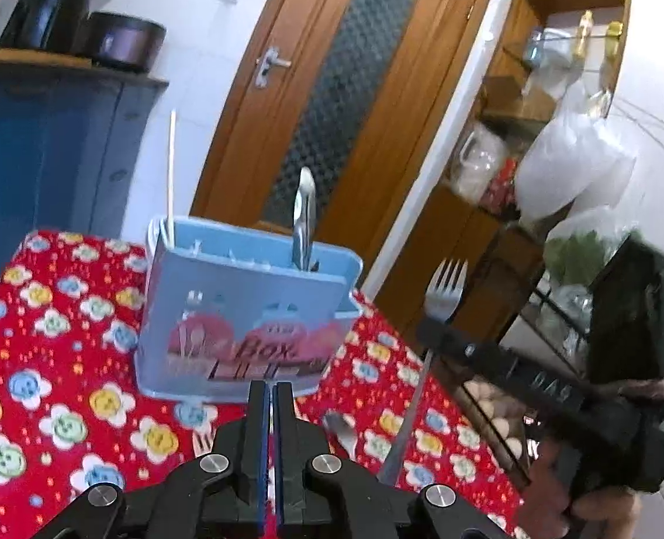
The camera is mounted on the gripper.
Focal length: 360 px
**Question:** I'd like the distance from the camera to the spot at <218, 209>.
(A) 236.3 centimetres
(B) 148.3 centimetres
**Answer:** (B) 148.3 centimetres

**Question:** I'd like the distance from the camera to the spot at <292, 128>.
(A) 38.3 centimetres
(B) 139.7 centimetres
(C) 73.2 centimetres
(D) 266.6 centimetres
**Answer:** (B) 139.7 centimetres

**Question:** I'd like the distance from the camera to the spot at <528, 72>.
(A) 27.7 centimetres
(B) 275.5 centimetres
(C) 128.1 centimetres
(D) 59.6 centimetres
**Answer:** (C) 128.1 centimetres

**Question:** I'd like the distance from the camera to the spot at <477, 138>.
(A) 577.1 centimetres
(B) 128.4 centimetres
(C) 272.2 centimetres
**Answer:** (B) 128.4 centimetres

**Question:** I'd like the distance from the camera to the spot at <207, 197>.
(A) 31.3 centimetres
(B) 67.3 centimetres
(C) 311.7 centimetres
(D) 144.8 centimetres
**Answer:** (D) 144.8 centimetres

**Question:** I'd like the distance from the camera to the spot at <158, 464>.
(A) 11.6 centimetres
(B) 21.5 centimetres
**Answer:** (B) 21.5 centimetres

